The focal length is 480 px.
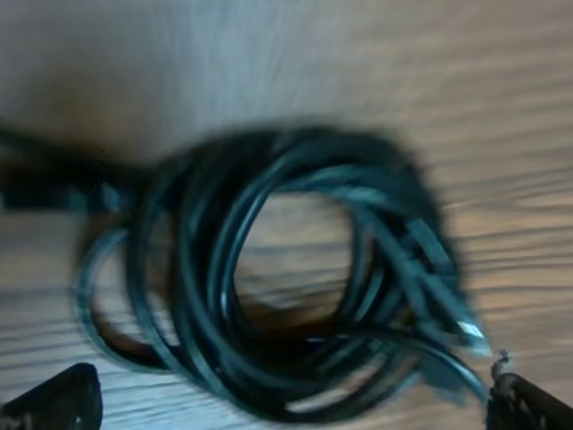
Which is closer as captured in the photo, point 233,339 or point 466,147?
point 233,339

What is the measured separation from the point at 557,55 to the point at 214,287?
0.500ft

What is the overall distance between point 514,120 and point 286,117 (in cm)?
9.0

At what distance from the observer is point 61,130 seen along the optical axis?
0.446ft

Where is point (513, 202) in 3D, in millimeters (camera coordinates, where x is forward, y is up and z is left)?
(186, 5, -90)

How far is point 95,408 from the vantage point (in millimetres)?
93

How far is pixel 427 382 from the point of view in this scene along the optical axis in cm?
19.3

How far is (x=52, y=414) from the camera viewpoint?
0.253 ft

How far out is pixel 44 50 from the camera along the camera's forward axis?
0.131 meters

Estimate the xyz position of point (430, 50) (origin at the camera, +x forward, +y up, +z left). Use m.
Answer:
(0.162, 0.056, -0.049)

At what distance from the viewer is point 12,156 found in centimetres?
13.4

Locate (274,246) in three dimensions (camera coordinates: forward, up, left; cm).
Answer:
(16.1, -1.1, 0.4)

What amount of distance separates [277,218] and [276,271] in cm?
1.9

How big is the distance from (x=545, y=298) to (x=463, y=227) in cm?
5.8

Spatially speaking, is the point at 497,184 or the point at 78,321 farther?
the point at 497,184

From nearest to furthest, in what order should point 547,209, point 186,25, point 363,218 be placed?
point 186,25
point 363,218
point 547,209

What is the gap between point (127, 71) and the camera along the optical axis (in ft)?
0.451

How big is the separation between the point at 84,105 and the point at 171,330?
74 millimetres

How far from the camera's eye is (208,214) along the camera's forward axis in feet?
0.478

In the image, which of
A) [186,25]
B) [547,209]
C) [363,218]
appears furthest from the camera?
[547,209]

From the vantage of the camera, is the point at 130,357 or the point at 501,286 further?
the point at 501,286

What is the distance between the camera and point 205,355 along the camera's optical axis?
0.149 metres
